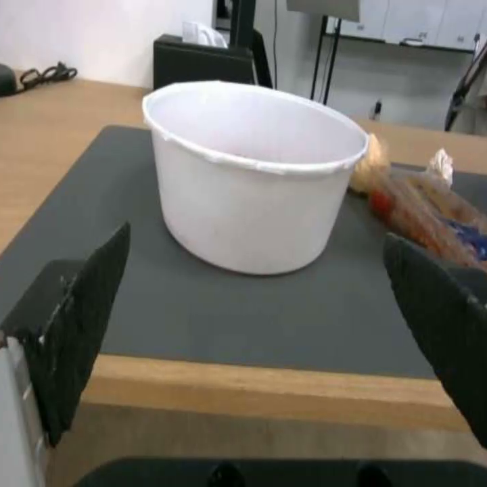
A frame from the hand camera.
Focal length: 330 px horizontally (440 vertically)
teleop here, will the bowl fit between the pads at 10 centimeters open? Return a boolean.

false

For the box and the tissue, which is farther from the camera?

tissue

